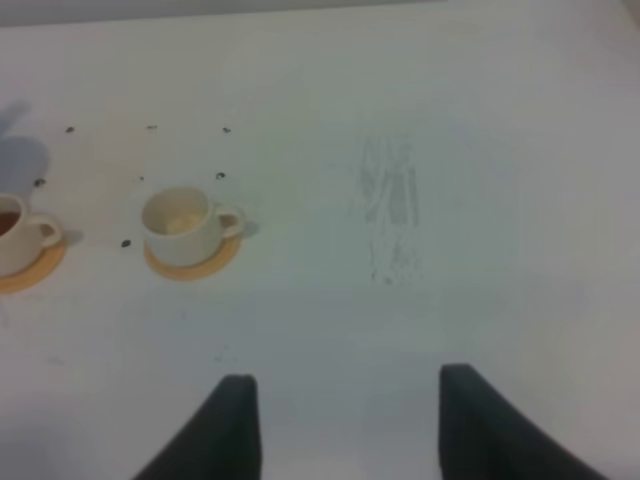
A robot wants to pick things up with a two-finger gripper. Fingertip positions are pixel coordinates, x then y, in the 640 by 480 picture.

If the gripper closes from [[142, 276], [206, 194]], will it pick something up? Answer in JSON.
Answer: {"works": true}

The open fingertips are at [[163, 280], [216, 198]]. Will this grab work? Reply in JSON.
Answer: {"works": true}

